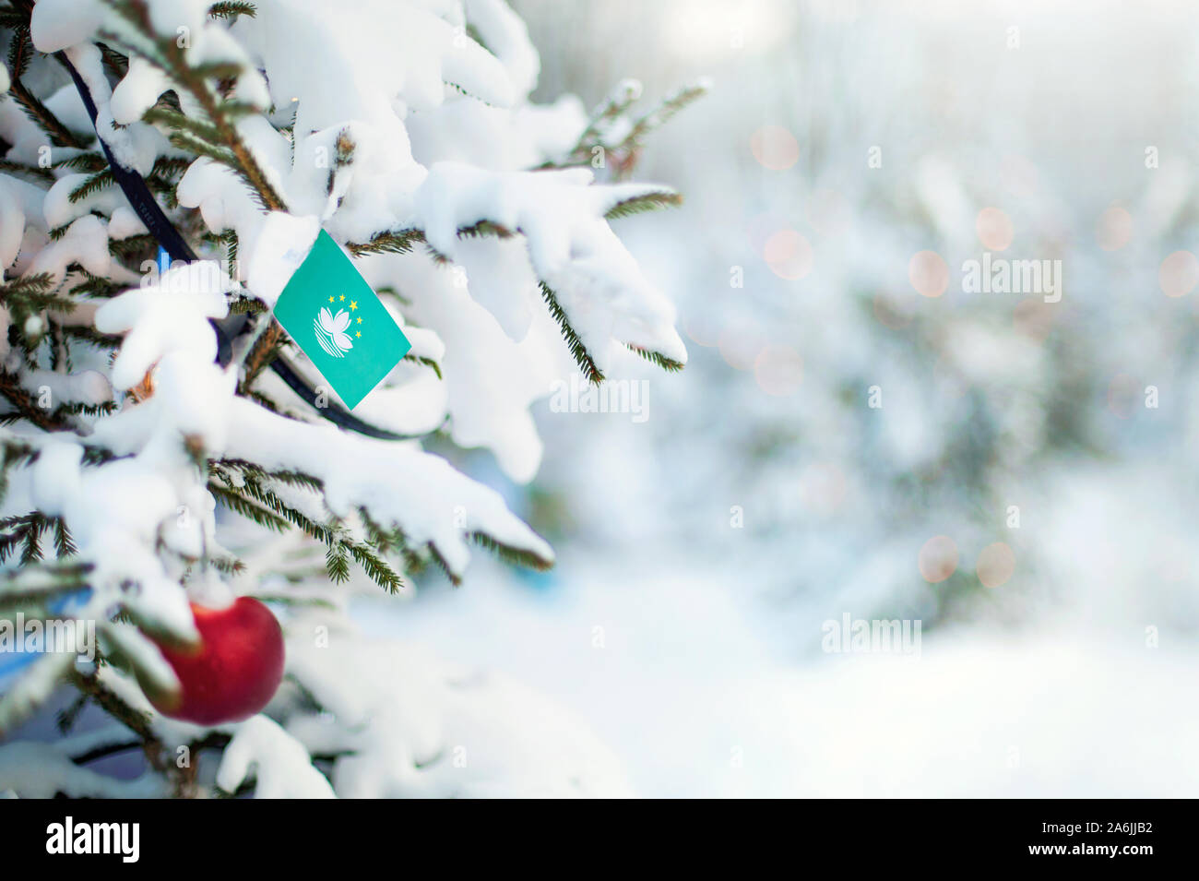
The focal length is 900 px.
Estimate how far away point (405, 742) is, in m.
0.67
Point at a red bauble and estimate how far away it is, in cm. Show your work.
Position in the image: (227, 665)
Edge pixels: (184, 720), (270, 611)
Size in the image = √((270 − 184)² + (720 − 611)²) = 139 px
Actual size ≈ 7.7 cm
Distance from the camera = focal length × actual size ÷ size in the image = 900 × 7.7 ÷ 139 = 49.9 cm
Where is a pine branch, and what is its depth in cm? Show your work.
Position in the image: (571, 337)
Edge pixels: (540, 281), (598, 383)
Size in the image = √((598 − 540)² + (383 − 281)²) = 117 px
Actual size ≈ 5.8 cm
Distance from the camera = focal length × actual size ÷ size in the image = 900 × 5.8 ÷ 117 = 44.6 cm
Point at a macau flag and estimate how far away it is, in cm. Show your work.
Position in the image: (339, 321)
Edge pixels: (306, 256), (373, 386)
Size in the image = √((373 − 306)² + (386 − 256)²) = 146 px
Actual size ≈ 7.4 cm
Distance from the camera = focal length × actual size ÷ size in the image = 900 × 7.4 ÷ 146 = 45.6 cm
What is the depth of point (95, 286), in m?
0.59
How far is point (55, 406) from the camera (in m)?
0.57
